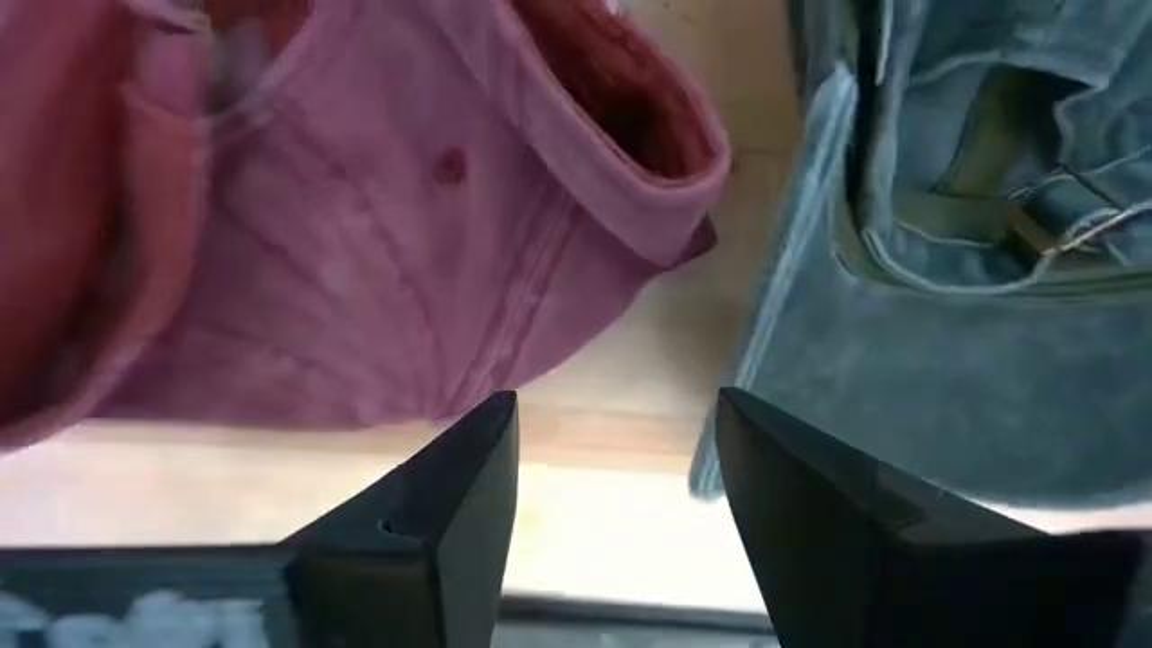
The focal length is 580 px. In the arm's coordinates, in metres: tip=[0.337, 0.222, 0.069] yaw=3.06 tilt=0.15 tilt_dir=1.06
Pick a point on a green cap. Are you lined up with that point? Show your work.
Green cap: pixel (956, 306)
Going straight down, the gripper lands at: (626, 275)
Error right in the picture ≈ 0.095 m
Error up in the picture ≈ -0.005 m
Picture right, in the arm's axes = (cos(yaw), sin(yaw)) = (cos(3.06), sin(3.06)) = (-0.997, 0.082)
Picture up, in the arm's axes = (-sin(yaw), cos(yaw)) = (-0.082, -0.997)
Move = error right × picture right + error up × picture up = 0.095 × (-0.997, 0.082) + (-0.005) × (-0.082, -0.997) = (-0.094, 0.013) m
Goal = tip + move = (0.337, 0.222) + (-0.094, 0.013) = (0.243, 0.235) m
Length of the move = √((-0.094)² + 0.013²) = 0.095 m
Lined up (within 0.02 m)? 0.095 ≥ 0.02, so no
